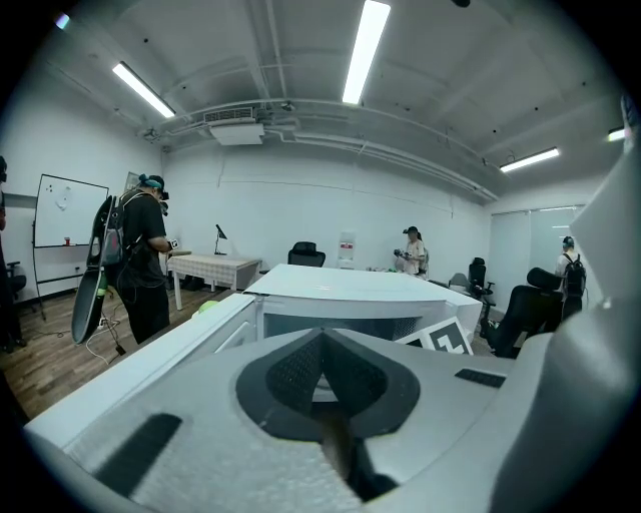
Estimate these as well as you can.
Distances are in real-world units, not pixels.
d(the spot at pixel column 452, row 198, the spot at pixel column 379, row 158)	2.1 m
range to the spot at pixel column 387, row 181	2.8 m
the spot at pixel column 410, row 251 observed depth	2.6 m
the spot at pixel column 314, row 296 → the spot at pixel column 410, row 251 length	2.9 m
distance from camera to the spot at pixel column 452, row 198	2.9 m
